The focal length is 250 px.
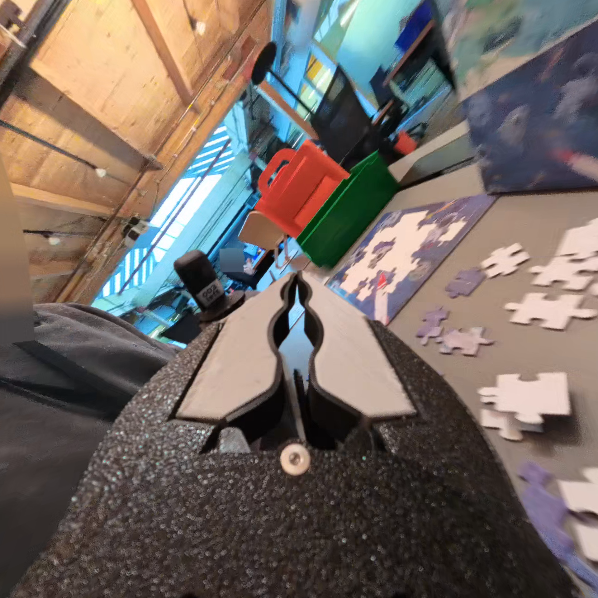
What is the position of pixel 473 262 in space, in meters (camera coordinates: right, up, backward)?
(0.187, 0.039, -0.268)

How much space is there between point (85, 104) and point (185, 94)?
2.069m

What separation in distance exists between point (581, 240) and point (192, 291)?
1.317 feet

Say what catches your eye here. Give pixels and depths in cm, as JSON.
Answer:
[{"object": "green bin", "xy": [349, 210], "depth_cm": 62.0}]

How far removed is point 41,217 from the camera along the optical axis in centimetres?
354.8

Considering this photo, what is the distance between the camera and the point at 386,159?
1.265 meters

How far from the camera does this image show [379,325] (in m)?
0.093

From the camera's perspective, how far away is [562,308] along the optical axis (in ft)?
0.564

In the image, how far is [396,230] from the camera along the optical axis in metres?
0.485

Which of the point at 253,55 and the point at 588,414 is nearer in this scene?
the point at 588,414

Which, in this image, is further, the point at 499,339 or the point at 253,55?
the point at 253,55

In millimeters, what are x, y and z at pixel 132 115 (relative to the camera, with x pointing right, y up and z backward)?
(-2498, 2755, -3765)

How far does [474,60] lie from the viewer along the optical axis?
0.248 m

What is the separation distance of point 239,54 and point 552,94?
6.356 m

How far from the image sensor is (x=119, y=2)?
103.92 inches

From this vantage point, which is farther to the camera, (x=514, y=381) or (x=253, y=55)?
(x=253, y=55)

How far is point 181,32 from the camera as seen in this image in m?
3.530

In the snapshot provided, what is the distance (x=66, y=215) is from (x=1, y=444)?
5.232m
